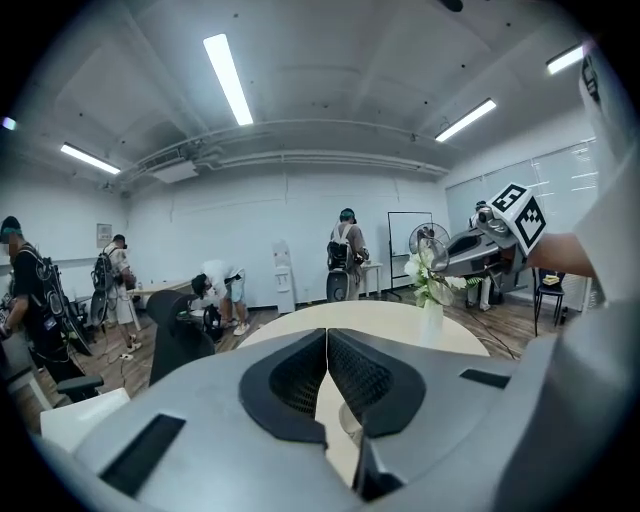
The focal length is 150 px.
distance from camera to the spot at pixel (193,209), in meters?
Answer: ~2.394 meters
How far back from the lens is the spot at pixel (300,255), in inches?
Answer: ~108.6 inches
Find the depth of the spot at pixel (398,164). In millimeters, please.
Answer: ~2590 millimeters
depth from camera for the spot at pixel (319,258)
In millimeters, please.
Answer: ~2815 millimeters
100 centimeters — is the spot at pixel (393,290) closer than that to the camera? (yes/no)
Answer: No
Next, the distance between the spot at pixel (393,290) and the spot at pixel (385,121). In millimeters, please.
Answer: ~3569 millimeters
